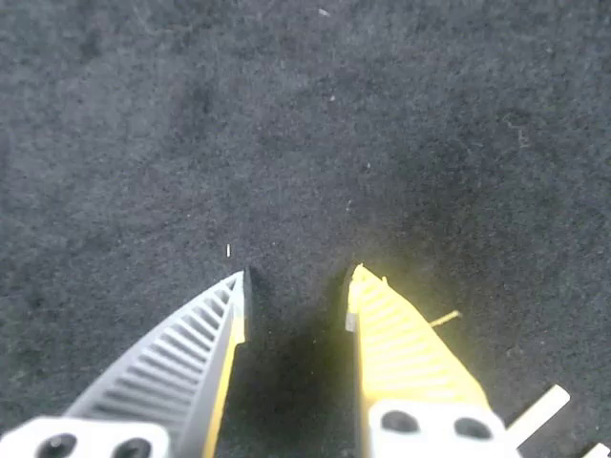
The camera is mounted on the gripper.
<question>In terms of distance to the camera, which is greater: the spot at (254, 109) or the spot at (361, 403)?</question>
<answer>Measured from the camera, the farther of the spot at (254, 109) and the spot at (361, 403) is the spot at (254, 109).</answer>
<question>Work out how far the spot at (555, 178) is from the spot at (102, 275). (Unit: centimetres)</question>
<answer>Measured in 3D, the distance from the spot at (555, 178) to the spot at (102, 275) is 13.2 cm.</answer>
<question>Could you estimate how far the spot at (493, 261) is from the camera (centimetres)?</question>
<answer>The estimated depth of the spot at (493, 261) from the camera is 13.1 cm.</answer>
